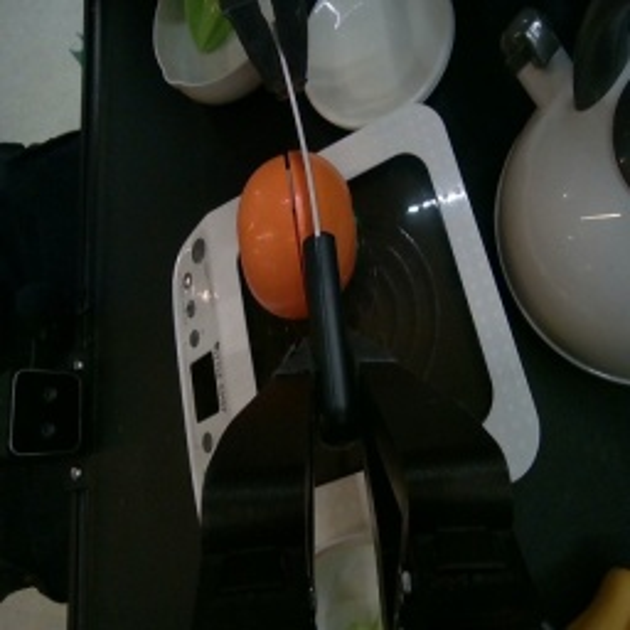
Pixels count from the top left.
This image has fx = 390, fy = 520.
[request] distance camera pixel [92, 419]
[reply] 0.284 metres
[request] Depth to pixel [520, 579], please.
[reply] 0.066 metres
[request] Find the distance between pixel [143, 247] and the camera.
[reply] 0.300 metres
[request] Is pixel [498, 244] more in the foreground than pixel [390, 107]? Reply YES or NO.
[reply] YES
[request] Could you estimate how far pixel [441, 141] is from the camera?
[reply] 0.200 metres
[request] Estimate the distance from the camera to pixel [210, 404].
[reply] 0.221 metres
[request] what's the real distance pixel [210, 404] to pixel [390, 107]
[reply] 0.173 metres
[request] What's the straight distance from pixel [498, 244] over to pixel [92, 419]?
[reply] 0.286 metres
